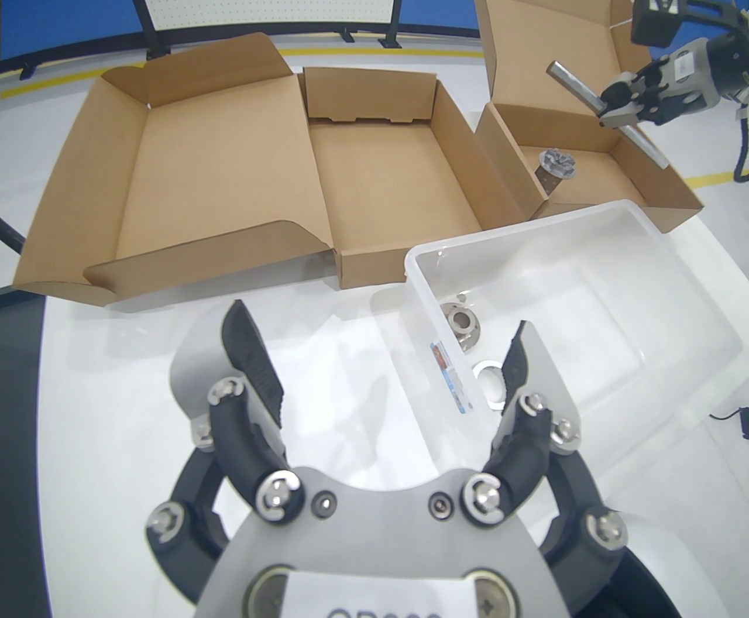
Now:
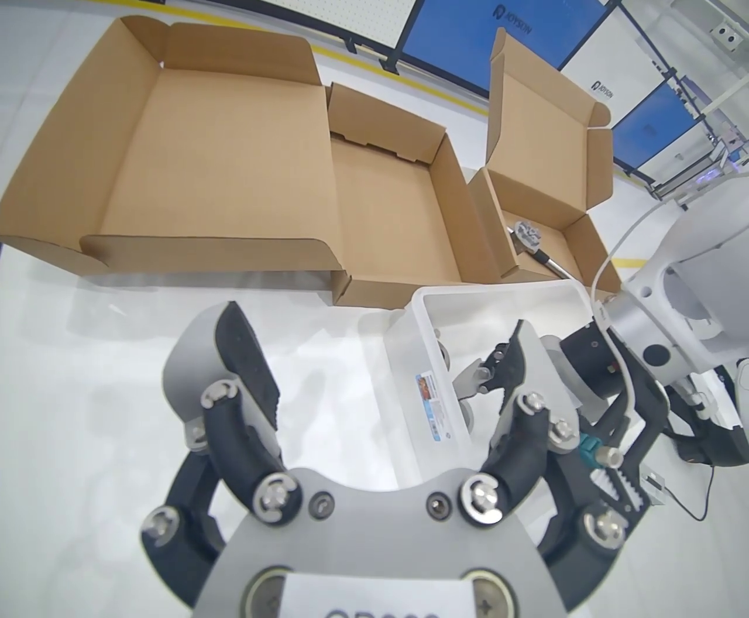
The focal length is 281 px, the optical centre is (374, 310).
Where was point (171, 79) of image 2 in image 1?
[158, 116]
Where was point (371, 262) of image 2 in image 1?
[377, 237]
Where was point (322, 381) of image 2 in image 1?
[337, 366]
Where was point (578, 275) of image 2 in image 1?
[636, 197]
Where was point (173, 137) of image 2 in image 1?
[165, 167]
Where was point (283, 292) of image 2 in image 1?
[288, 286]
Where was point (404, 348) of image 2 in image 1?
[414, 317]
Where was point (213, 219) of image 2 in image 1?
[206, 230]
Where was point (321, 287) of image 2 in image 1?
[327, 273]
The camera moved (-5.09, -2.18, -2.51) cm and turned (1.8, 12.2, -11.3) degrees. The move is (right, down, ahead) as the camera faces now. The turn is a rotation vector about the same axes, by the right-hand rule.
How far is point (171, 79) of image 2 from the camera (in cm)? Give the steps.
In image 1: (158, 116)
Lens distortion: too large to triangulate
Depth by eye ~ 33.3 cm
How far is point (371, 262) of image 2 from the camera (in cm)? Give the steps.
In image 1: (377, 237)
Lens distortion: small
Without the rotation = (377, 237) rotated by (-1.8, -12.2, 11.3) degrees = (331, 241)
Disparity in x = 331 - 371 = -40 px
Pixels from centre = 331 - 374 = -43 px
Depth = (focal length * move right - pixels from centre * move ahead) / disparity = (281 * (-5.09) - (-43) * (-2.51)) / (-40) = (-1430.29 - 107.93) / (-40) = -1538.22 / (-40) = 38.5 cm
